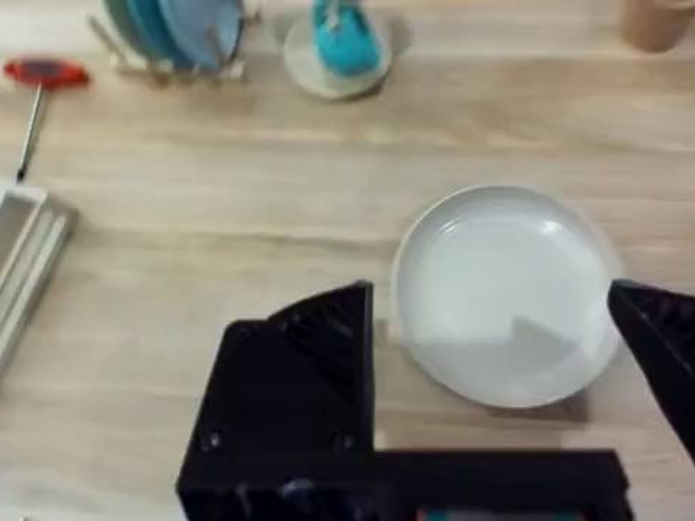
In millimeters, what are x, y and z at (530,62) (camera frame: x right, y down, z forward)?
(169, -182, 481)

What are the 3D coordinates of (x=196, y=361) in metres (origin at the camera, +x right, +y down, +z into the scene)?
(-0.123, 0.082, 0.434)

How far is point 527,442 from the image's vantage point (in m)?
0.392

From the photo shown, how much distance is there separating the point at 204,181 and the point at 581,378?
0.357 metres

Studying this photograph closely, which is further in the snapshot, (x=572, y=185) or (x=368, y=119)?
(x=368, y=119)

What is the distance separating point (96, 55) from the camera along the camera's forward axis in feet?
1.737

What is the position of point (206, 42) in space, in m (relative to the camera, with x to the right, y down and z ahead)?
(-0.123, -0.191, 0.471)

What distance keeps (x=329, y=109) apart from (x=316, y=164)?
0.056 meters

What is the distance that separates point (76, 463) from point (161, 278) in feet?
0.518

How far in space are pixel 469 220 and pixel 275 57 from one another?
0.803ft

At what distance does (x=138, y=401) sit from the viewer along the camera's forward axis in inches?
16.94

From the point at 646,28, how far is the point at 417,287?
301 mm

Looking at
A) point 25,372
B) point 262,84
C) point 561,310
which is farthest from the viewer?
point 262,84

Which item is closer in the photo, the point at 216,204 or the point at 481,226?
the point at 481,226

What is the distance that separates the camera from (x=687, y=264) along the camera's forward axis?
41.5 centimetres

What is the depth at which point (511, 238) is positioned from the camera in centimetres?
43.6

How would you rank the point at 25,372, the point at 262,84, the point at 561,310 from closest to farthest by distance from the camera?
the point at 561,310 < the point at 25,372 < the point at 262,84

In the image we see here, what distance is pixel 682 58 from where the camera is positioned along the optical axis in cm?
46.7

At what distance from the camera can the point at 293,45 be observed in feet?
1.662

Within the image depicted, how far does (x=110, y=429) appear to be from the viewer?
42.7 cm

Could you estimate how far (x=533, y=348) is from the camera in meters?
0.409

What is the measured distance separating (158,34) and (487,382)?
38.8 cm
